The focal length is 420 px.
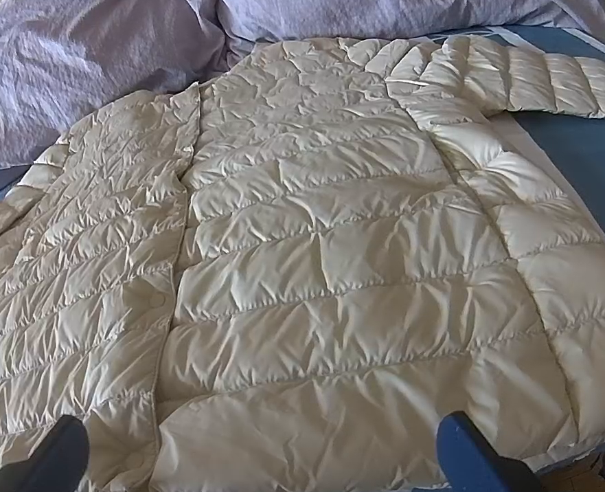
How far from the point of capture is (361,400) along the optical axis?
6.25 inches

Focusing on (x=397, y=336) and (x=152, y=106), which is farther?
(x=152, y=106)

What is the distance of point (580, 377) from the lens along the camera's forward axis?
0.147m

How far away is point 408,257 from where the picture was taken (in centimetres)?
21.3

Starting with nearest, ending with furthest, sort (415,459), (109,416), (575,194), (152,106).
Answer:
(415,459) < (109,416) < (575,194) < (152,106)

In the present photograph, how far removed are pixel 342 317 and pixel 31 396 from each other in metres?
0.191

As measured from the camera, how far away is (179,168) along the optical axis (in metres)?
0.345

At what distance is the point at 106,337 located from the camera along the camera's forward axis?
0.216 meters

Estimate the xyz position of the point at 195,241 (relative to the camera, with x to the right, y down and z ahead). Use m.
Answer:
(-0.068, -0.004, 0.264)

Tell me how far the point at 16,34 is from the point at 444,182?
0.664 metres

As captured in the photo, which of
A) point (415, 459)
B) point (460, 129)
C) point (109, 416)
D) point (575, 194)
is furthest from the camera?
point (460, 129)

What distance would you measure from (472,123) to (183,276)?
22.9cm

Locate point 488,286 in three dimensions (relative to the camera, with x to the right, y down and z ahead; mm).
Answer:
(89, 17, 187)

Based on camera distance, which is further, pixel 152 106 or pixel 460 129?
pixel 152 106

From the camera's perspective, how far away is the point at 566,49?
0.438 meters

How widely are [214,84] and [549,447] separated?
51.1 cm

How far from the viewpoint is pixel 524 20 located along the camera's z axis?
1.698 feet

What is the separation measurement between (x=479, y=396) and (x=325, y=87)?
35.2 centimetres

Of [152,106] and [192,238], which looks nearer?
[192,238]

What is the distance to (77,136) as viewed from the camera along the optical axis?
1.694 feet

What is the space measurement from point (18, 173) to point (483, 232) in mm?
707

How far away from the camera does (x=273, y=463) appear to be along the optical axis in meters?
0.146

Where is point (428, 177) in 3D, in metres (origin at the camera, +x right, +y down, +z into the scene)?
(0.081, -0.045, 0.261)
